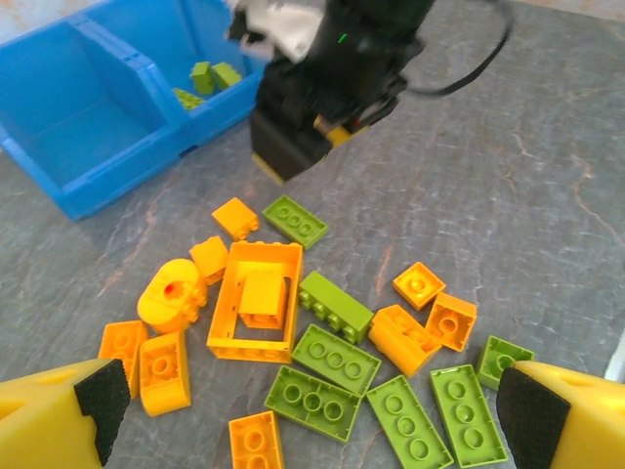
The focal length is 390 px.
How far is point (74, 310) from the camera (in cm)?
36.4
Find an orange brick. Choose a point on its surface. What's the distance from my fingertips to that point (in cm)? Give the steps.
Where the fingertips would meet: pixel (312, 377), depth ≈ 9.4 cm
Orange brick: pixel (452, 318), depth ≈ 29.7 cm
Forward = object depth − fingertip depth = 29.7 − 9.4 = 20.3 cm
Right of the fingertips ≈ 11.1 cm
Down from the fingertips ≈ 2.9 cm
Straight-line distance = √(forward² + right² + down²) = √(20.3² + 11.1² + 2.9²) = 23.3 cm
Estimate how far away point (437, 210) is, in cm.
39.0
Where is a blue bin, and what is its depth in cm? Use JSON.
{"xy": [94, 121], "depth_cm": 53.6}
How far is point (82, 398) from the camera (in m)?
0.077
